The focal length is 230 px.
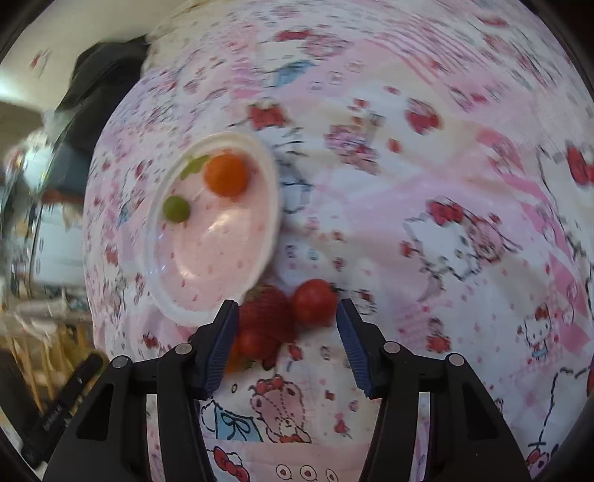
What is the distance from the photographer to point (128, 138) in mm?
369

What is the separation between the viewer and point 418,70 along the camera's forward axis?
0.12m

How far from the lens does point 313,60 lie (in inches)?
7.00

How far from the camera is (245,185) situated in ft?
0.67

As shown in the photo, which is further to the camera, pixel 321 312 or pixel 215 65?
pixel 215 65

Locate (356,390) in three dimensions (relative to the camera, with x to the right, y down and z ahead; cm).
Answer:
(4.4, 9.2, 12.0)

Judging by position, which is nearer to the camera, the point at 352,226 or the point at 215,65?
the point at 352,226

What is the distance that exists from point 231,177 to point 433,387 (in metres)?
0.20

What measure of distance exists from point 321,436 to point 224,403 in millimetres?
89

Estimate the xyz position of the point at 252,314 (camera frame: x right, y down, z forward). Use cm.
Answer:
(-2.2, 4.3, 14.1)

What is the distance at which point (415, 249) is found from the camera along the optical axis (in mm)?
116

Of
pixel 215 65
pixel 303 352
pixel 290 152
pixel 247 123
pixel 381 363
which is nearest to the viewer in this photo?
pixel 381 363

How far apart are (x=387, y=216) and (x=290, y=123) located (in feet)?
0.39

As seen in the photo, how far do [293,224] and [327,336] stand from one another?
0.272 feet

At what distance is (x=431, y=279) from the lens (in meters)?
0.11

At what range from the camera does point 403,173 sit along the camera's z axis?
13.6 centimetres

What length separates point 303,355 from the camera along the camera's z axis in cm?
14.8

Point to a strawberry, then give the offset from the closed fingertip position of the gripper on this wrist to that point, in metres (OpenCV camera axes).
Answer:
(266, 310), offset (-0.015, 0.004, 0.009)

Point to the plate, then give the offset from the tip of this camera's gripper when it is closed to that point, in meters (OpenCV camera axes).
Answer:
(212, 260), offset (-0.077, -0.023, 0.091)
